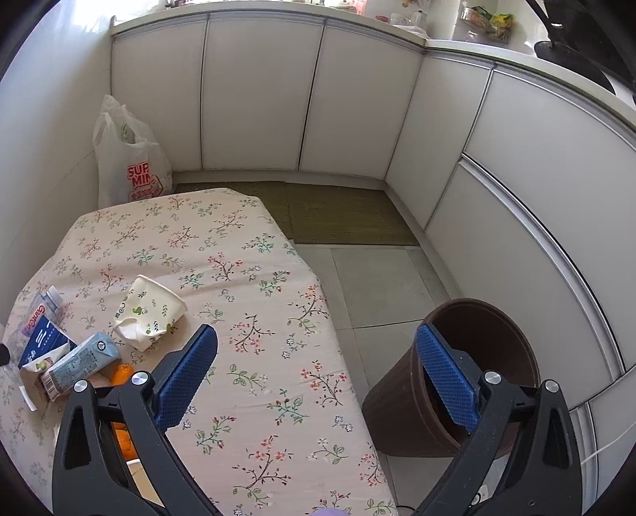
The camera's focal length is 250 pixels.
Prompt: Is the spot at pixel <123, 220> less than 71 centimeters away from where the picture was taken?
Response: yes

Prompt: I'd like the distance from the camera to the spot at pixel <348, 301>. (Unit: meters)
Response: 0.666

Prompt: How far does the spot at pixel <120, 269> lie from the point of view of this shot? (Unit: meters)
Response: 0.296

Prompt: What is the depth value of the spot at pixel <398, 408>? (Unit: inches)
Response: 11.2

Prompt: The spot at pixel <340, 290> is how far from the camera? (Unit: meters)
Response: 0.688

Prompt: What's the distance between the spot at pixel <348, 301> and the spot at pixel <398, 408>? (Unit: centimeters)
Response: 39.3

